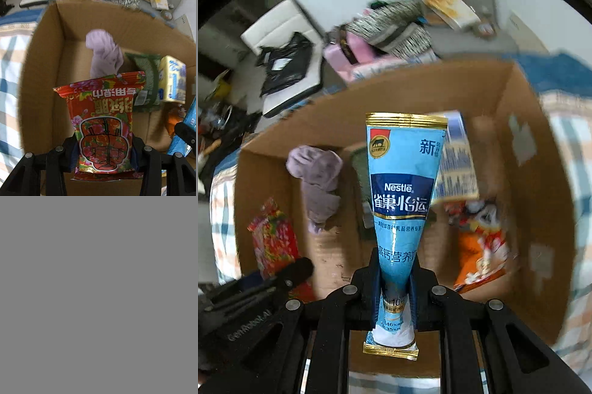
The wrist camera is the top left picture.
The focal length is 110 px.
[INFO] the green pack at (x=147, y=84) distance from viewpoint: 0.16 m
[INFO] point (x=59, y=105) distance from viewpoint: 0.18 m
[INFO] the red floral packet at (x=104, y=121) distance from viewpoint: 0.08 m
[INFO] point (x=38, y=176) distance from viewpoint: 0.05 m
